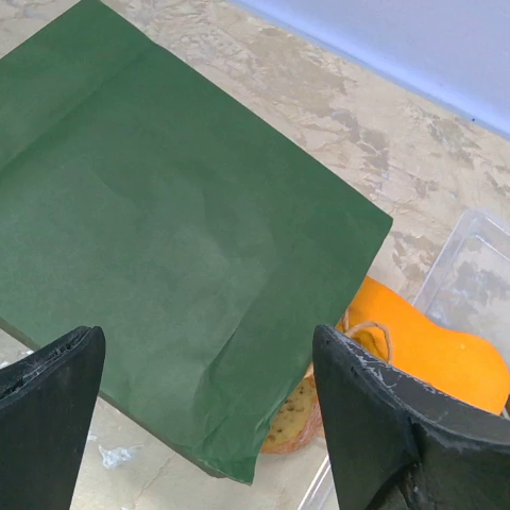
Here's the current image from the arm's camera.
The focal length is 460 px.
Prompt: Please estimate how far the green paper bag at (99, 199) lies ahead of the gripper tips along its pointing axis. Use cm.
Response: 12.3 centimeters.

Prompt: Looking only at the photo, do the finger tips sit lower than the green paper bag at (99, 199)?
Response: Yes.

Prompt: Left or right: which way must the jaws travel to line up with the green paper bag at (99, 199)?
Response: Left.

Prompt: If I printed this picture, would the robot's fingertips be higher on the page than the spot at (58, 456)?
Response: Yes.

